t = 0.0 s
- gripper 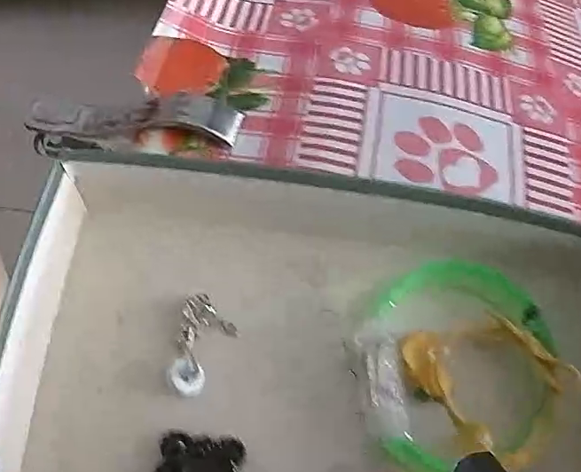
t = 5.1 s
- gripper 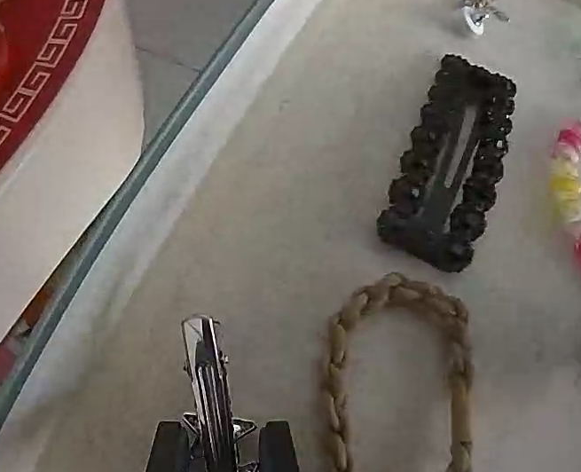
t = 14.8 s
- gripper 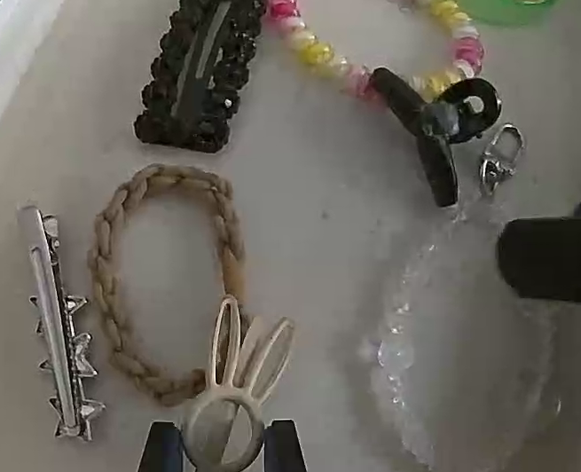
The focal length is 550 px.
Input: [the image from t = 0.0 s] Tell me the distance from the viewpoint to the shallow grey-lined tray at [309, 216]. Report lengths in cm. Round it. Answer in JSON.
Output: {"value_cm": 19}
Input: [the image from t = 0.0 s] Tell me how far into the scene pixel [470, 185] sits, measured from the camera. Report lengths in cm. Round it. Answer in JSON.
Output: {"value_cm": 23}
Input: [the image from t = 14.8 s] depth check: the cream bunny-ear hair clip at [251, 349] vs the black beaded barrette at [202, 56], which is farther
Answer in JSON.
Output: {"value": "black beaded barrette"}
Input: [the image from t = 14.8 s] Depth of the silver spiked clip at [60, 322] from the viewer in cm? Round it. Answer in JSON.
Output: {"value_cm": 13}
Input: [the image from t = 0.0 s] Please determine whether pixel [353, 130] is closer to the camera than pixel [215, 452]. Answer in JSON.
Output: {"value": false}
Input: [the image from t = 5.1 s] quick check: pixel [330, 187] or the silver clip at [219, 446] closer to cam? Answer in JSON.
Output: {"value": "silver clip at [219, 446]"}
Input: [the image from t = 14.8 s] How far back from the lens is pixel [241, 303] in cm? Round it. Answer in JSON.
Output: {"value_cm": 14}
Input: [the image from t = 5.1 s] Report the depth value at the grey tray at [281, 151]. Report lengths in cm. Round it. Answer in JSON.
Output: {"value_cm": 16}
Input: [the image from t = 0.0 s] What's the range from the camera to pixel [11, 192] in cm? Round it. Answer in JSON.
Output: {"value_cm": 83}
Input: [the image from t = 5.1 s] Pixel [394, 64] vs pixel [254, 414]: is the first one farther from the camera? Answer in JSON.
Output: {"value": true}
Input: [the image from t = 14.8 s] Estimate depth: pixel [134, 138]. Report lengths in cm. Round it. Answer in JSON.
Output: {"value_cm": 15}
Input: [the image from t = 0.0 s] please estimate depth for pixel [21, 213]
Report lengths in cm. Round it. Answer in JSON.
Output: {"value_cm": 80}
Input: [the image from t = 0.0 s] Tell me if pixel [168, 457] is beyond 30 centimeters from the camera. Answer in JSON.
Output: {"value": false}
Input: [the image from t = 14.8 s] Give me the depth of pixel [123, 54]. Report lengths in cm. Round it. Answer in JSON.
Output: {"value_cm": 16}
